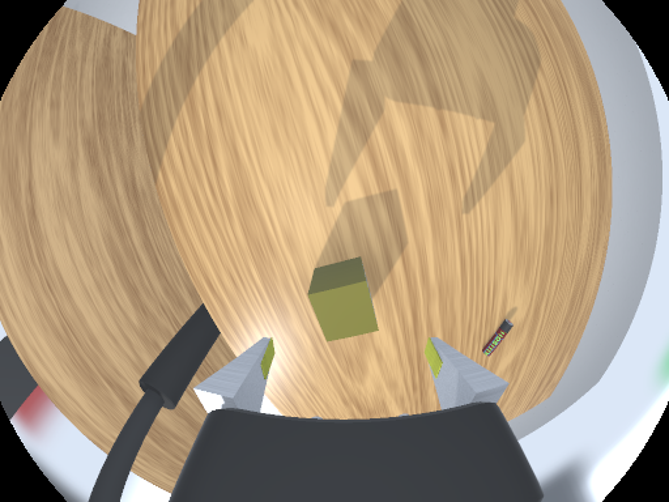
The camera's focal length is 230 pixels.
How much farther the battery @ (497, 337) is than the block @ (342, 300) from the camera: 5.7 cm.
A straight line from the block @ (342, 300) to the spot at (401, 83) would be 17.4 cm long.
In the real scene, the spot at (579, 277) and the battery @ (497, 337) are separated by 18.1 cm, point to point.
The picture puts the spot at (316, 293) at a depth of 15.4 cm.
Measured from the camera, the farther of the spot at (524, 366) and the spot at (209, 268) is the spot at (524, 366).
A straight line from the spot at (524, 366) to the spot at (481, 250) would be 27.2 cm long.
